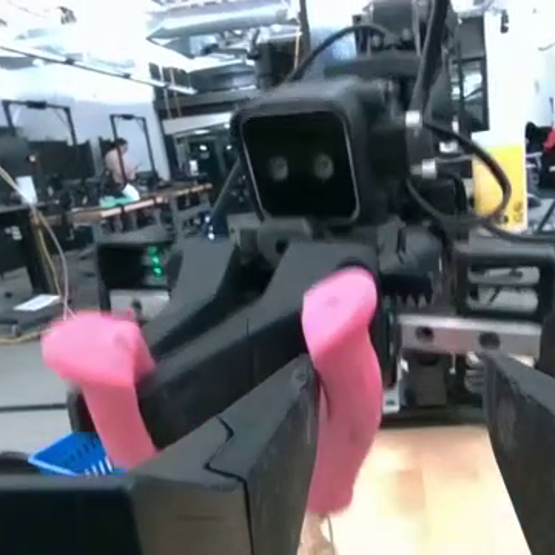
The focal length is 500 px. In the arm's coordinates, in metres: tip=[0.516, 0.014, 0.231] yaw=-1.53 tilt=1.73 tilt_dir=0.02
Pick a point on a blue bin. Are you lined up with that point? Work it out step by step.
Blue bin: pixel (76, 457)
Where the gripper would land, going straight down: (398, 369)
Gap right in the image ≈ -0.281 m
Gap up in the image ≈ 0.296 m (as if seen from straight overhead; perspective puts the point's pixel below the landing spot)
Image right, in the arm's axes = (cos(yaw), sin(yaw)) = (cos(-1.53), sin(-1.53)) = (0.041, -0.999)
Image up, in the arm's axes = (-sin(yaw), cos(yaw)) = (0.999, 0.041)
Move = gap right × image right + gap up × image up = -0.281 × (0.041, -0.999) + 0.296 × (0.999, 0.041) = (0.284, 0.293) m
New position = tip + move = (0.516, 0.014) + (0.284, 0.293) = (0.800, 0.307) m
Length of the move = √(0.284² + 0.293²) = 0.408 m
Lined up (within 0.02 m)? 0.408 ≥ 0.02, so no
